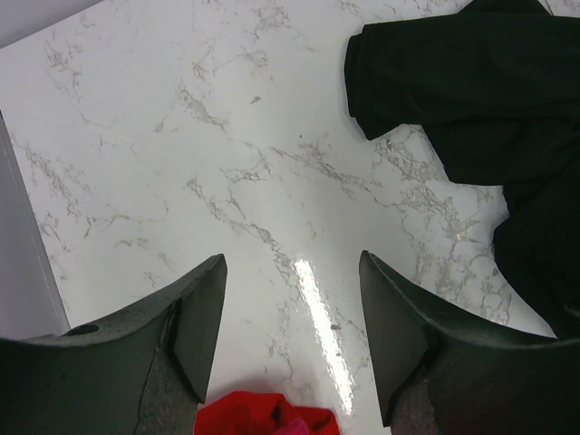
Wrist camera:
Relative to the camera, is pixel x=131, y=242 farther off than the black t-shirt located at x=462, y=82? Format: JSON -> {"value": true}
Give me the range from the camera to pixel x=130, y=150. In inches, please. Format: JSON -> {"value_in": 15.4}
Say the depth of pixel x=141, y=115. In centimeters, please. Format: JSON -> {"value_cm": 39.0}
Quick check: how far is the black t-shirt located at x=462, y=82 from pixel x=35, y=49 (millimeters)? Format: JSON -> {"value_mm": 466}
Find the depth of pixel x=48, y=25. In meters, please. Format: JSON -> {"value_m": 0.408}
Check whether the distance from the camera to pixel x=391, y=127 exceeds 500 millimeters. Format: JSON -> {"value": false}
